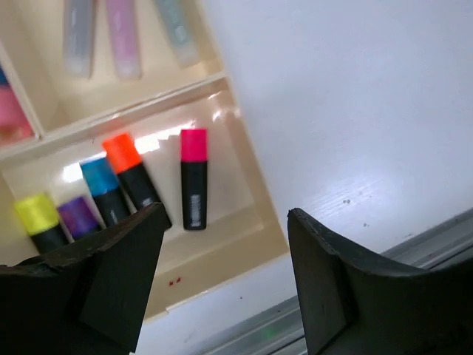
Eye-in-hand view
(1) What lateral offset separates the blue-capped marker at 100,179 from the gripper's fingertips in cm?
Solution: left by 12.2 cm
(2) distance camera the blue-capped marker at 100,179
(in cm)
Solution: 27.1 cm
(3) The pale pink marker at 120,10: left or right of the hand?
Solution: left
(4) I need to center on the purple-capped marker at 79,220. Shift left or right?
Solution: left
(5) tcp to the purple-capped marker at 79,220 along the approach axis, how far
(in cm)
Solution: 6.0 cm
